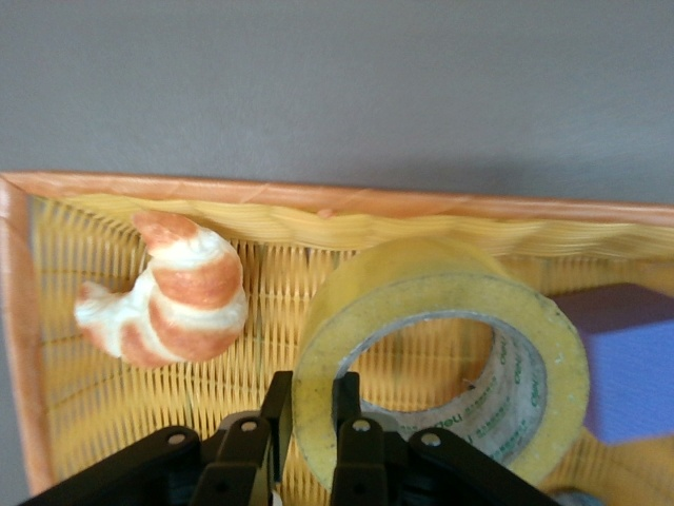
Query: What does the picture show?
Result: A black gripper reaches over a yellow woven basket holding a croissant, a roll of clear yellowish tape and a purple block, on a plain grey surface.
Query: What's the camera's distance to the croissant at pixel [173, 299] in cm?
Result: 21 cm.
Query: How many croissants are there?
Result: There is one croissant.
Query: Which of the two, the point at [345, 362] or the point at [308, 37], is further from the camera?
Result: The point at [308, 37].
Query: depth of the tape at pixel [443, 279]
Give it in cm.
Result: 13 cm.
Query: Work out how far the point at [628, 102] is from the camera's viewpoint. Give it in cm.
Result: 24 cm.
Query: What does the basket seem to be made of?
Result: Woven wicker or plastic strands
